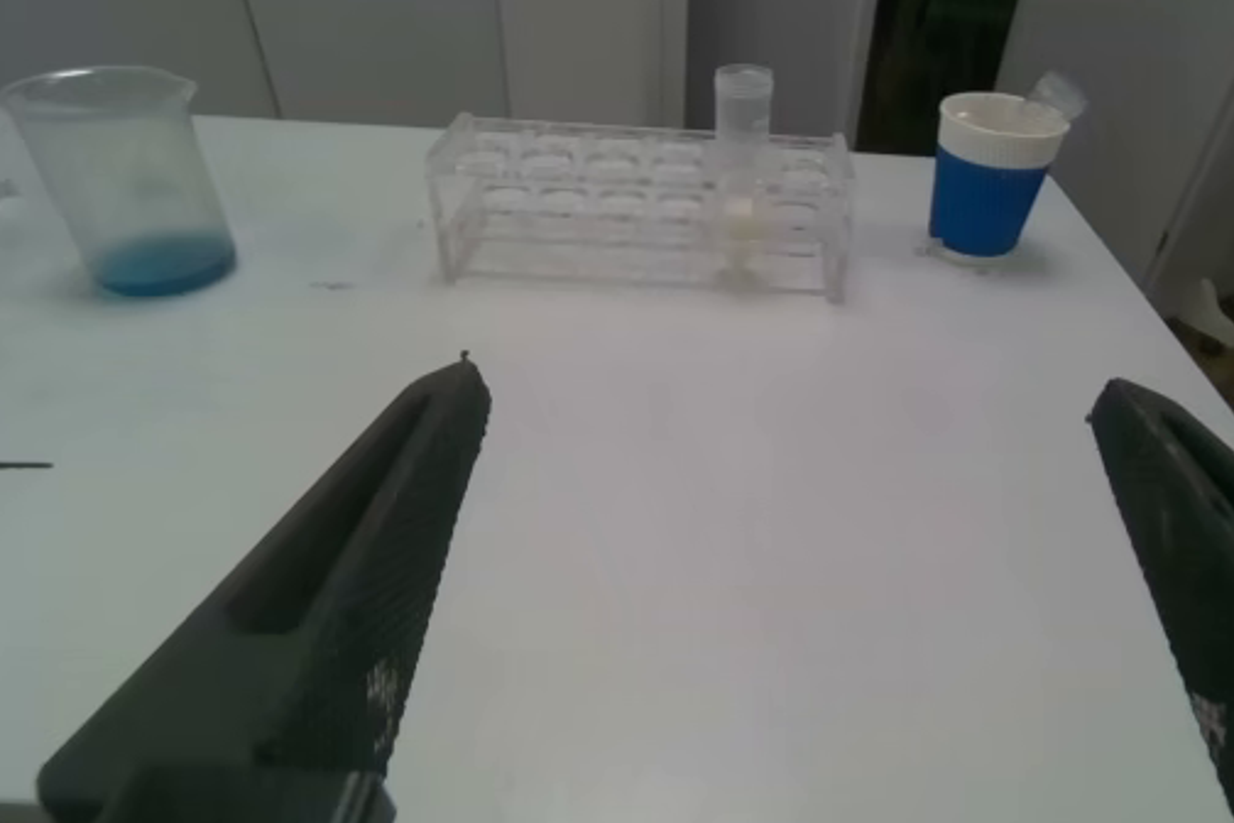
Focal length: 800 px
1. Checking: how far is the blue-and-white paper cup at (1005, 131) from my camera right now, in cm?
49.8 centimetres
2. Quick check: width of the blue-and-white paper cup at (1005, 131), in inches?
2.5 inches
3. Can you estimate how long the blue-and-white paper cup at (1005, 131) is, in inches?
3.9 inches
